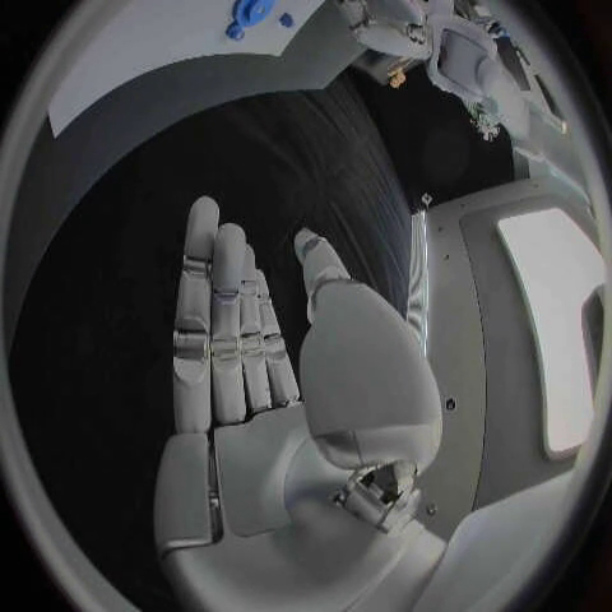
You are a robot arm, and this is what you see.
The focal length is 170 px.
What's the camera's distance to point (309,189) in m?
It's roughly 0.869 m from the lens.
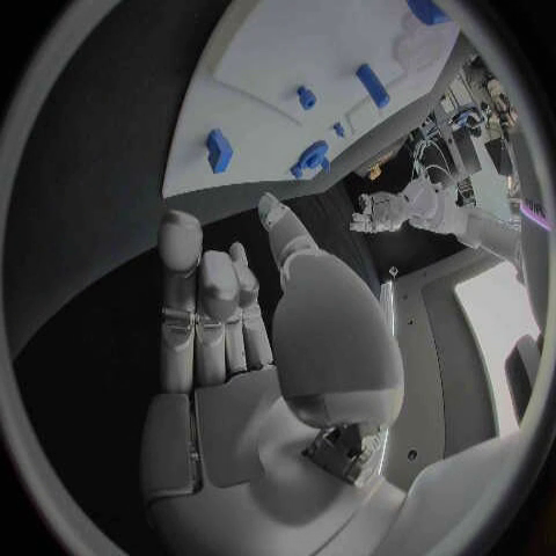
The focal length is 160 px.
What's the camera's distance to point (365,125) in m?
It's roughly 0.221 m from the lens.
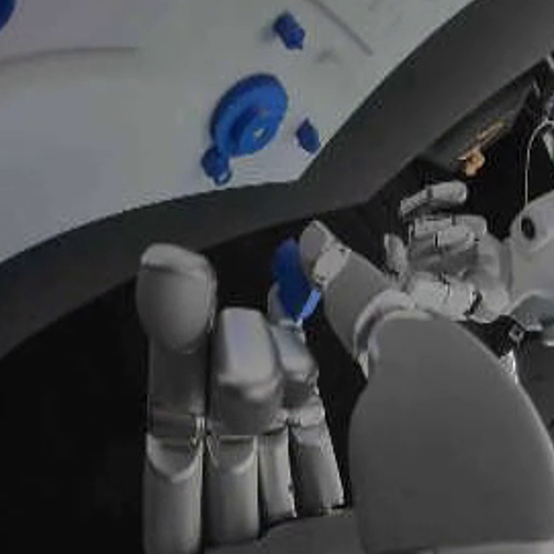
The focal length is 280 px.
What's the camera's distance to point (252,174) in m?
It's roughly 0.290 m from the lens.
